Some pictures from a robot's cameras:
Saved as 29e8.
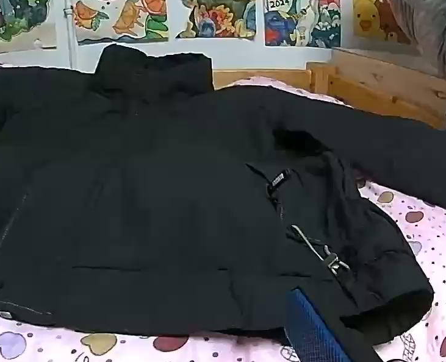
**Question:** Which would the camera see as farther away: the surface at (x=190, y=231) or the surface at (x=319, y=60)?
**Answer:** The surface at (x=319, y=60).

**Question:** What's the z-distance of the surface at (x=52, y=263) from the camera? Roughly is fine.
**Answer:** Around 8 inches.

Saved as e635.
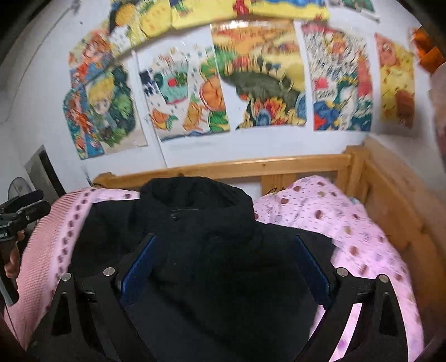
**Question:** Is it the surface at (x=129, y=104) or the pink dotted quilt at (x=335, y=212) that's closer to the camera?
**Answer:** The pink dotted quilt at (x=335, y=212).

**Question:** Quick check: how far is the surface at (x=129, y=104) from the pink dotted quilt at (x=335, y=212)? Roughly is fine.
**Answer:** Around 27 inches.

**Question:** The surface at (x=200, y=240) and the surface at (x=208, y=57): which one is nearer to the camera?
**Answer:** The surface at (x=200, y=240).

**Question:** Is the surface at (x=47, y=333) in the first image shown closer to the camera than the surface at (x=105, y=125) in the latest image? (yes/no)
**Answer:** Yes.

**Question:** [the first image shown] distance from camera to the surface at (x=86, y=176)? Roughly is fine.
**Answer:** Around 11 inches.

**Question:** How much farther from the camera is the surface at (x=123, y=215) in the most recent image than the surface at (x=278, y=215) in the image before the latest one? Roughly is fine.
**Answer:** 3 inches.

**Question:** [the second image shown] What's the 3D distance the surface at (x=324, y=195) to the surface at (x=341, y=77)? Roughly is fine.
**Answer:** Around 16 inches.

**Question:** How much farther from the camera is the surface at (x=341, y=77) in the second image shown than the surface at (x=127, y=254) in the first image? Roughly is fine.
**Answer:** 6 inches.

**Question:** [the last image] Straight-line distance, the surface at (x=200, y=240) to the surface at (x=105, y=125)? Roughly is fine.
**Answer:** Around 25 inches.

